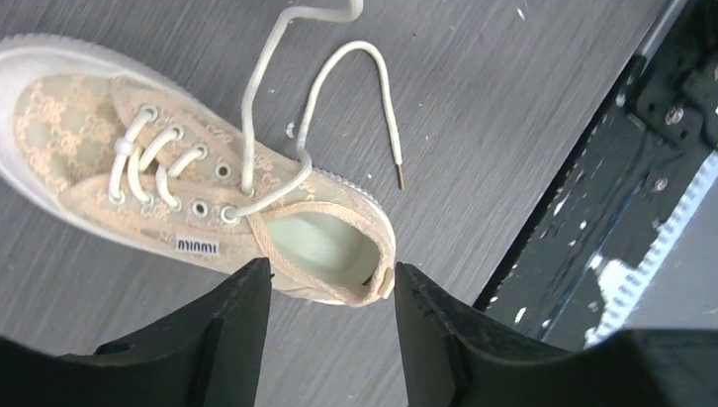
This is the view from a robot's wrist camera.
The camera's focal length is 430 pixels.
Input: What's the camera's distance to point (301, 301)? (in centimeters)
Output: Its depth is about 30.4 cm.
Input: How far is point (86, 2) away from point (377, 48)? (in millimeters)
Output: It's about 177 mm.
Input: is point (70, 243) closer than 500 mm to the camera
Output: Yes
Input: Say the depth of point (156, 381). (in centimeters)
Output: Roughly 5.4 cm from the viewpoint.
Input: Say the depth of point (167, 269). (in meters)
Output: That's 0.276 m.
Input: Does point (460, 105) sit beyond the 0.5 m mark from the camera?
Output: No
